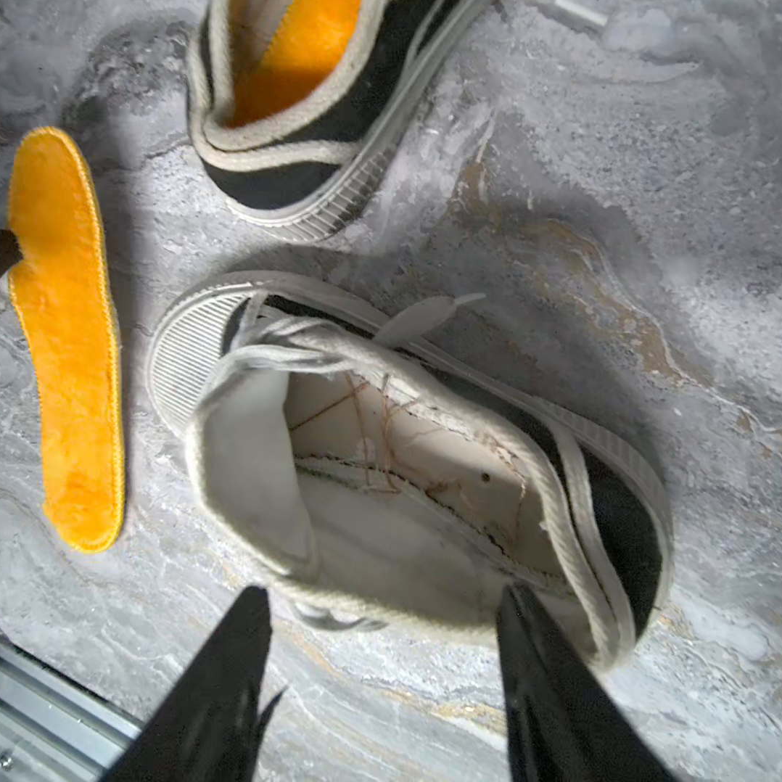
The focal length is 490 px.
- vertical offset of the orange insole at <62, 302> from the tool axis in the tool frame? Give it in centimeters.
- down by 2.5 cm
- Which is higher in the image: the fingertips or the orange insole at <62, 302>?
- the orange insole at <62, 302>
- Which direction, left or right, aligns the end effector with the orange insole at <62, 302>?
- left
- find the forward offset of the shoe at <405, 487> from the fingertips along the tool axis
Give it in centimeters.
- ~10.3 cm
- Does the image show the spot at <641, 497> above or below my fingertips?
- above
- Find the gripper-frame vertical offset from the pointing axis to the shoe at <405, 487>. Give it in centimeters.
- down by 6.4 cm
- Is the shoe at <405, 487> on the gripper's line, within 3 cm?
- nope
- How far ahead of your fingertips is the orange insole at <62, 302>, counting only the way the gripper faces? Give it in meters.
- ~0.205 m
